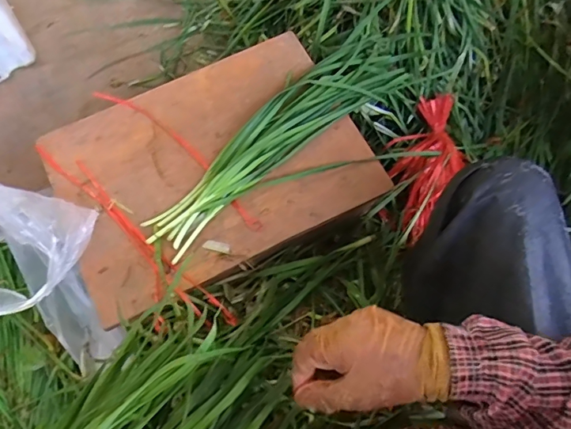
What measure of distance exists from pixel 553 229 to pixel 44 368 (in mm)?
789

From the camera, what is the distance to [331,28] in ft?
2.85

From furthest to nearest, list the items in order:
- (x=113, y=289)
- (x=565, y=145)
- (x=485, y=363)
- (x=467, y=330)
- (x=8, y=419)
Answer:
(x=565, y=145), (x=8, y=419), (x=113, y=289), (x=467, y=330), (x=485, y=363)

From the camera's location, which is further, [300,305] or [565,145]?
[565,145]

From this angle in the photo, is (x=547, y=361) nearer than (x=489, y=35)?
Yes

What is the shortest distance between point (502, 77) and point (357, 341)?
651 mm

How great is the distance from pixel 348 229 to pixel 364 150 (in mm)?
173

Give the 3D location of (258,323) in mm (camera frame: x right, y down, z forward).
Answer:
(-40, 158, 658)

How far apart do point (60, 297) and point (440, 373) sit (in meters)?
0.59

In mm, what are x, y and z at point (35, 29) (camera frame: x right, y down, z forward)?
(-600, -443, 1088)

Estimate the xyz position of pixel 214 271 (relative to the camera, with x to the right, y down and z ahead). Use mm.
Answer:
(-97, 77, 621)

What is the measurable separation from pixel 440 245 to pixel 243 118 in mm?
359

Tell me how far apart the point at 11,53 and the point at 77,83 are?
0.14 m

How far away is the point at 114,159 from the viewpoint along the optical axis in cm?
68.8

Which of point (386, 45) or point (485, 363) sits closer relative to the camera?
point (485, 363)

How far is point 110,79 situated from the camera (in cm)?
107.2

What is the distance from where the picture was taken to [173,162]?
67.4cm

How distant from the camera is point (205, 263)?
62.1 centimetres

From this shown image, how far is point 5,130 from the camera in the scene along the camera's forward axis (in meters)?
1.02

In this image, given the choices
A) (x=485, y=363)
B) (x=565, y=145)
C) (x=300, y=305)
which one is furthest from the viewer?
(x=565, y=145)

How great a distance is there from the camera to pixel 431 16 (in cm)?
76.9

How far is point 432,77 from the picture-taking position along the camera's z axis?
2.689ft

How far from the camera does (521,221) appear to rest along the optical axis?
0.46 metres
